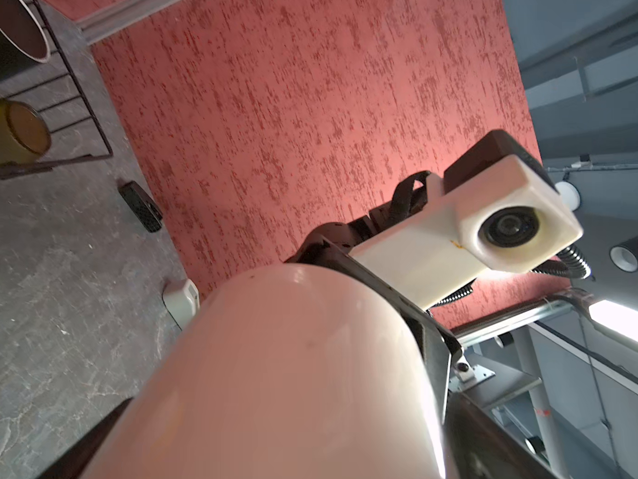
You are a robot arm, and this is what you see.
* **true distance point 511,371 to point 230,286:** 913 millimetres
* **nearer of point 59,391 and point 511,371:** point 59,391
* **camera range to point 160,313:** 576 millimetres
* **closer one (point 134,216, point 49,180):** point 49,180
